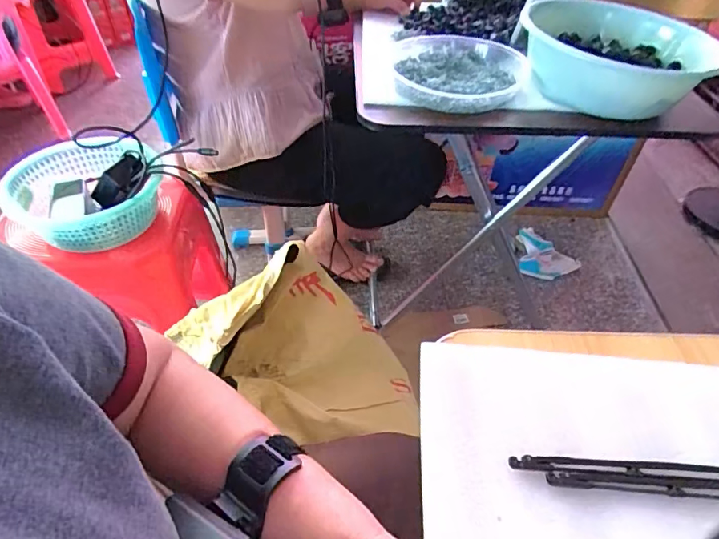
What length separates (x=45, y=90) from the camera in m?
2.11

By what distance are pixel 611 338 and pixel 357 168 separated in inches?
27.19

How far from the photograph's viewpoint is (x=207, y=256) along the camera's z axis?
43.28 inches

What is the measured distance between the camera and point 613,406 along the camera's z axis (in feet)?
1.17

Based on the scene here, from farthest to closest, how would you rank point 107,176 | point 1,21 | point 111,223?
point 1,21
point 107,176
point 111,223

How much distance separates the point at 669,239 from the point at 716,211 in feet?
0.68

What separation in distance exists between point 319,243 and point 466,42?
64.5 centimetres

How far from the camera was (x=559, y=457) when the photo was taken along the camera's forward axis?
33.2cm

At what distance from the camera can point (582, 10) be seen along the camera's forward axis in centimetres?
80.7

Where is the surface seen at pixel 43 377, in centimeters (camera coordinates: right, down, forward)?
(-13.0, 4.4, 18.8)

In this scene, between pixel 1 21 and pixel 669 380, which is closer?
pixel 669 380

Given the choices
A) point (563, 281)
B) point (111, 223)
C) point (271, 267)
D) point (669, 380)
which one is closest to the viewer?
point (669, 380)

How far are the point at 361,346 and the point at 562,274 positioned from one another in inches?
38.14

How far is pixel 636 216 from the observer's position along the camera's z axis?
5.699ft

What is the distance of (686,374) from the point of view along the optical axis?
378 millimetres

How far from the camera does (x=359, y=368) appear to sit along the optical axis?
758 mm

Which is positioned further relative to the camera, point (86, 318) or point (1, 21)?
point (1, 21)

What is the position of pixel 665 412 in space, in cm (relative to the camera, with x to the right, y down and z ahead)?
(22.7, 10.7, 35.6)

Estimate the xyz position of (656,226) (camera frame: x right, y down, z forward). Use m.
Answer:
(1.051, -0.152, 1.717)

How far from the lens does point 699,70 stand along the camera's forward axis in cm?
70.1

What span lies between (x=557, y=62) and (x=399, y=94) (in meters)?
0.25

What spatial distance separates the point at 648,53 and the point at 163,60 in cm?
89.6

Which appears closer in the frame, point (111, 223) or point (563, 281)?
point (111, 223)
